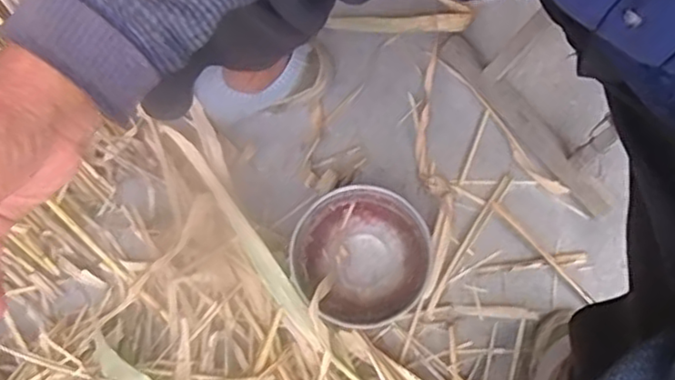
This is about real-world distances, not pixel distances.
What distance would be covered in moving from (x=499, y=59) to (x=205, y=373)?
0.530 metres

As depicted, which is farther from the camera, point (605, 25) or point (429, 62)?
point (429, 62)

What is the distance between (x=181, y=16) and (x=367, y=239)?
21.18 inches

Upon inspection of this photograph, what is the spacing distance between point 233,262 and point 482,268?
12.20 inches

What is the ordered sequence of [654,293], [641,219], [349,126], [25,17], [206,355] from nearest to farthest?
[25,17]
[654,293]
[641,219]
[206,355]
[349,126]

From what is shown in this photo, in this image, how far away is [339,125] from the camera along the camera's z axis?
0.863 metres

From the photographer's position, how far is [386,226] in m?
0.808

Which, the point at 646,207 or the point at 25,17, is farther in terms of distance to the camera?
the point at 646,207

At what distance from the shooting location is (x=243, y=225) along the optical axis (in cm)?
79.4

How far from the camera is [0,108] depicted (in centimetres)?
27.4

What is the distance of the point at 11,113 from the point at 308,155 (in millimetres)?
575

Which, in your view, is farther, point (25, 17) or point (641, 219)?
point (641, 219)

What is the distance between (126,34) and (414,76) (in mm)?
608

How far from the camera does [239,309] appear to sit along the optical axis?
79.2cm

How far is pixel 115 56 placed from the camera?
0.988ft

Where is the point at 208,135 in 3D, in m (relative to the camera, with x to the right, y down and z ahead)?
(-0.159, -0.067, 0.810)

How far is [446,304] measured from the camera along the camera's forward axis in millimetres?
808

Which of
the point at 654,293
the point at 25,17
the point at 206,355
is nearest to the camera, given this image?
the point at 25,17

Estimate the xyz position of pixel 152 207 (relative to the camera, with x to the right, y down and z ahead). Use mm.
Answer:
(-232, 22, 819)

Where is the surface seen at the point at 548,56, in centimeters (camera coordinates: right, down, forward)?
(27.3, -17.3, 84.9)

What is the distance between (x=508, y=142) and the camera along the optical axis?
0.844 m

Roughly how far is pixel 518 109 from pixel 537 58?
0.233 ft

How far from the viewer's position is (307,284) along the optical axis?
0.783m
